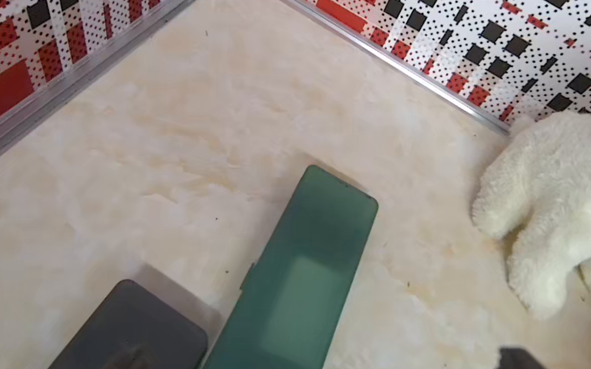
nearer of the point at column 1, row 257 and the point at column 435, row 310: the point at column 1, row 257
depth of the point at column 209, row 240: 34cm
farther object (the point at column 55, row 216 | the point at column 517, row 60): the point at column 517, row 60
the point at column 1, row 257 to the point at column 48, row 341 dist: 6cm
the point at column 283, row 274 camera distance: 32cm
